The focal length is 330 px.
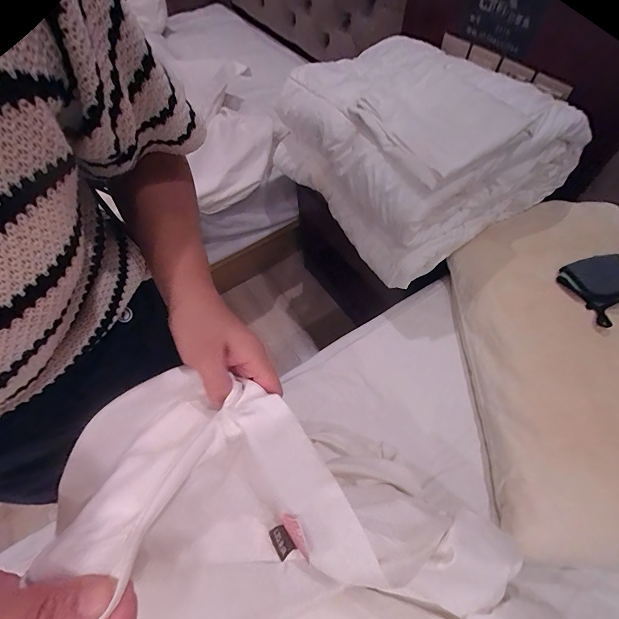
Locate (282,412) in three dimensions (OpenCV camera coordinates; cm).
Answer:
(-1.9, 7.3, 23.7)

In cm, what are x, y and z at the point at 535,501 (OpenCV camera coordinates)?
(34.4, 29.2, 50.8)

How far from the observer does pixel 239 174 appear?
94.7 centimetres

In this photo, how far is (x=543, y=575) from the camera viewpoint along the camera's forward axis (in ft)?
1.657

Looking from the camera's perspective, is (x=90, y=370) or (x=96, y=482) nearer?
(x=96, y=482)

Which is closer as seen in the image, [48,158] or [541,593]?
[48,158]

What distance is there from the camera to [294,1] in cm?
117.4

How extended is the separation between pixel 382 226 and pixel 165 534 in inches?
23.21

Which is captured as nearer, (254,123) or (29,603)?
(29,603)

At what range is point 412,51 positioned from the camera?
669 millimetres

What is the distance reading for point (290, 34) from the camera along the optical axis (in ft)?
4.185

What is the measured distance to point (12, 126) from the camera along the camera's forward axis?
0.495 ft

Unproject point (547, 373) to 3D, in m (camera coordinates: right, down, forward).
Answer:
(0.400, 0.107, 0.560)

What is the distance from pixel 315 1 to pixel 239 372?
53.32 inches

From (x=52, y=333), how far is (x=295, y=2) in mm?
1463

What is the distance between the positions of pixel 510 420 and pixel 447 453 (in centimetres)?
11.9

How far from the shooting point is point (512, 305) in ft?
2.066

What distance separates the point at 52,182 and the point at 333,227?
878 millimetres

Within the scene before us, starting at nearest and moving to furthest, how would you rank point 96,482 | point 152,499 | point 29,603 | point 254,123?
1. point 29,603
2. point 152,499
3. point 96,482
4. point 254,123

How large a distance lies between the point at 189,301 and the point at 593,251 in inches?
28.64

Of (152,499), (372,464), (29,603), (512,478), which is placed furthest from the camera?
(512,478)

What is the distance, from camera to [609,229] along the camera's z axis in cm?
64.4

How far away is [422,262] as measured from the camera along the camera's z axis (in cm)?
66.2
